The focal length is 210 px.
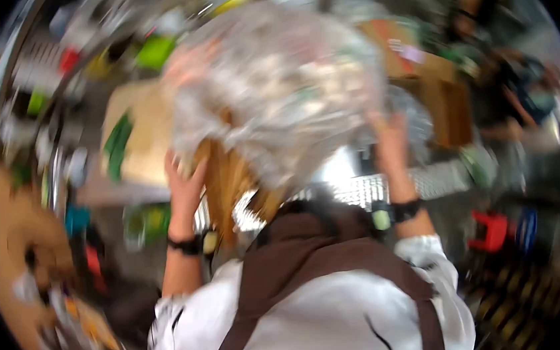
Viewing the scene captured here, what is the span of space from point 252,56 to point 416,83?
115.1cm

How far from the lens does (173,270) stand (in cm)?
30.6

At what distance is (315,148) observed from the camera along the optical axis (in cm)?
41.4

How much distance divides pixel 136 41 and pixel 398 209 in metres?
1.034

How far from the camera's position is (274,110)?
13.56 inches

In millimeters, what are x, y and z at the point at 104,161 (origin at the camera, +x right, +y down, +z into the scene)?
(-680, -49, 576)

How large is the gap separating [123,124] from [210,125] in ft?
1.543

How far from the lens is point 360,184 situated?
4.141 ft

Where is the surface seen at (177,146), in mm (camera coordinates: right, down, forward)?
(-216, -59, 390)

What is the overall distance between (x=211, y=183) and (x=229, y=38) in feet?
0.987

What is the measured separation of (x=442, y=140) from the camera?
46.81 inches

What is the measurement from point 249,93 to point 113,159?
1.995ft

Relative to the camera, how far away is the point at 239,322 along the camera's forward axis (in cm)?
16.5

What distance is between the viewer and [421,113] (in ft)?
2.780

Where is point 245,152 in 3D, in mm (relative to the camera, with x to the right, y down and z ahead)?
(-64, -42, 377)

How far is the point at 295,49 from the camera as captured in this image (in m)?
0.322

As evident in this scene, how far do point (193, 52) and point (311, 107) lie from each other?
24.9 cm

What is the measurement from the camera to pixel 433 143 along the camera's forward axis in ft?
3.070

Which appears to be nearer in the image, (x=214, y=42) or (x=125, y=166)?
(x=214, y=42)
